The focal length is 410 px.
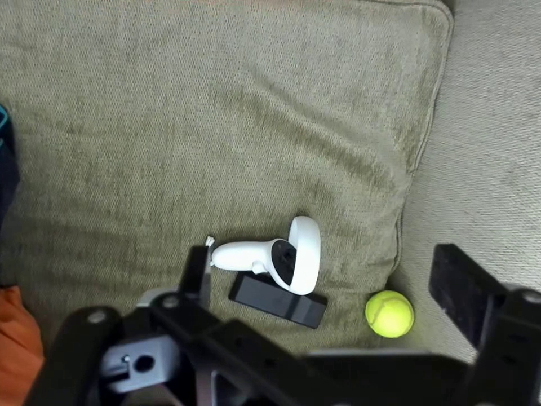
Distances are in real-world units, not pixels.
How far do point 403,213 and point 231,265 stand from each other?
0.853 feet

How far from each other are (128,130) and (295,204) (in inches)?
8.71

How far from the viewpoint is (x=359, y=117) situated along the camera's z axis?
0.52m

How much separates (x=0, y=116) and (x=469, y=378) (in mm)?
506

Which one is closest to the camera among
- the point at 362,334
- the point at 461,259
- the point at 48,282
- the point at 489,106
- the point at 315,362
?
the point at 315,362

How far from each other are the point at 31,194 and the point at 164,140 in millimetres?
168

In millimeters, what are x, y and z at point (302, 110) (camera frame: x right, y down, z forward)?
(38, -110, 496)

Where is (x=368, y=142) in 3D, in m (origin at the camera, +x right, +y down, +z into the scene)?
(0.122, -0.075, 0.528)

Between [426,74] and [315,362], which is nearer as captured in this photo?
[315,362]

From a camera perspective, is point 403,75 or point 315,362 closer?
point 315,362

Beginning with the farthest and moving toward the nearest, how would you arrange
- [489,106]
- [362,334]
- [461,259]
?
[362,334] → [489,106] → [461,259]

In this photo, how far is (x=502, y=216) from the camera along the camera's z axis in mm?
445

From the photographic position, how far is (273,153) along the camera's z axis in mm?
505

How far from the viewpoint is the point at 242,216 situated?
0.52 m

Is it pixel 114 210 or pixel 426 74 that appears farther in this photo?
pixel 426 74

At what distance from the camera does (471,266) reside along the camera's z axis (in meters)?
0.14

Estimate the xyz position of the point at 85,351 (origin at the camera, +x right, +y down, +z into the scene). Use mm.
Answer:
(-42, 34, 92)

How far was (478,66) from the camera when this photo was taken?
47.9 cm

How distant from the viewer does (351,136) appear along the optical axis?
520 millimetres

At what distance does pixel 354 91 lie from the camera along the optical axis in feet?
1.66

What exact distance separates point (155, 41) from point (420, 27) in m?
0.31

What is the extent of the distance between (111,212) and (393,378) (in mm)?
454

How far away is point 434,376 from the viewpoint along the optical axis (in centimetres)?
9.1
